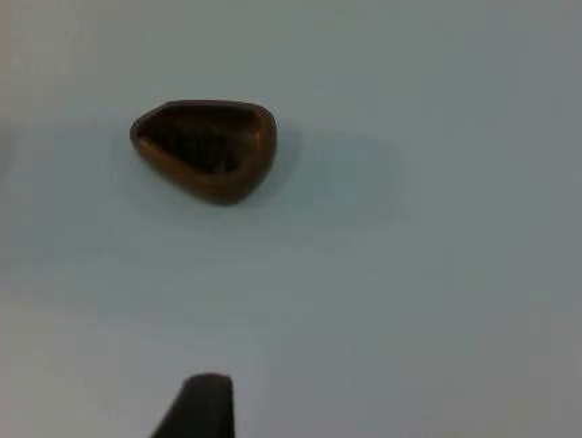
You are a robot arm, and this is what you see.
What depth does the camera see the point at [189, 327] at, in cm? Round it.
Approximately 45 cm
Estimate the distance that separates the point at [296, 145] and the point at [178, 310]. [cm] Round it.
Approximately 14 cm
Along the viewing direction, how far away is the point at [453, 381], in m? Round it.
Approximately 0.43 m
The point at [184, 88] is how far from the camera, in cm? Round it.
Approximately 58 cm
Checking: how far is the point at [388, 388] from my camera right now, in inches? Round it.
Approximately 17 in
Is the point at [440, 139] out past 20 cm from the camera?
Yes
